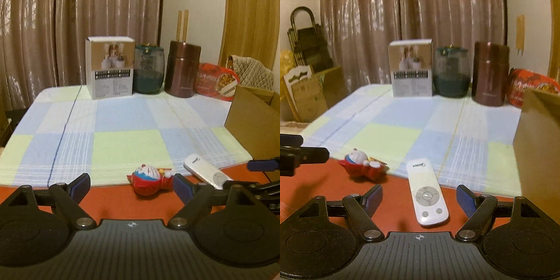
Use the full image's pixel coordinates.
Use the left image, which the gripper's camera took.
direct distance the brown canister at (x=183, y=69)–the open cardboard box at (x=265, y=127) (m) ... 0.33
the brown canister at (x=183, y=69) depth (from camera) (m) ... 0.48
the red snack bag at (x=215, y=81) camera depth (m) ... 0.55
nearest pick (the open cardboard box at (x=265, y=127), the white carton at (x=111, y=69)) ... open cardboard box
